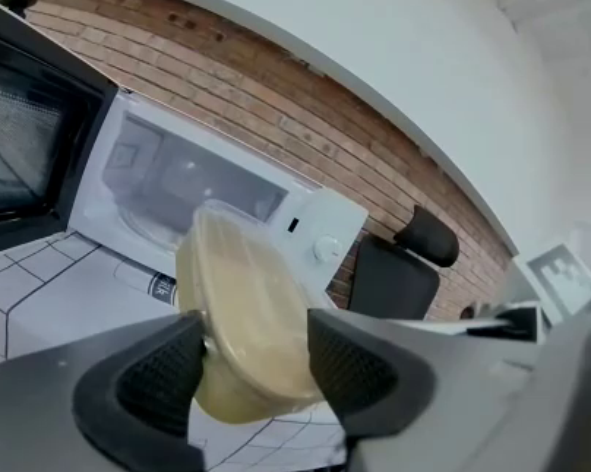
[request] If I'm looking through this camera, how far away is the microwave at [325, 243]?
[reply] 13.0 inches from the camera.
[request] Depth order question: does pixel [376, 41] come after pixel [117, 291] going away from the camera? Yes or no?
[reply] Yes.
[request] Guess how far pixel [269, 85] is from the lens.
[reply] It's about 25.9 inches away.
